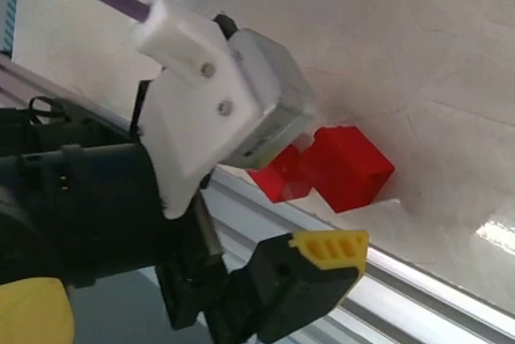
The lateral shift required before the jaws line up with the red lego @ (346,168) is 10 millimeters to the right.
Along the tool axis, the red lego @ (346,168) sits beyond the tool tip by 180 millimeters.
